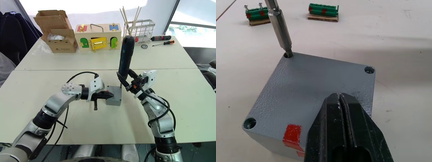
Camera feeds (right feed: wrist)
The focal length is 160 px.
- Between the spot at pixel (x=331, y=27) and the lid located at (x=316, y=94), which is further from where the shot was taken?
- My answer is the spot at pixel (x=331, y=27).
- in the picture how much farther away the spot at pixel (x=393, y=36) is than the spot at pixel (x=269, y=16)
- Depth difference is 0.135 m.
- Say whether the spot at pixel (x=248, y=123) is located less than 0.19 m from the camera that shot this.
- yes
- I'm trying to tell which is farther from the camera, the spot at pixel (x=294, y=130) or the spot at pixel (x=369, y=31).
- The more distant is the spot at pixel (x=369, y=31).
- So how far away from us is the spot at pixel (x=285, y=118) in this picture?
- Depth: 0.098 m.
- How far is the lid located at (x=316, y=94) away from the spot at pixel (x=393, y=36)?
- Around 0.188 m.
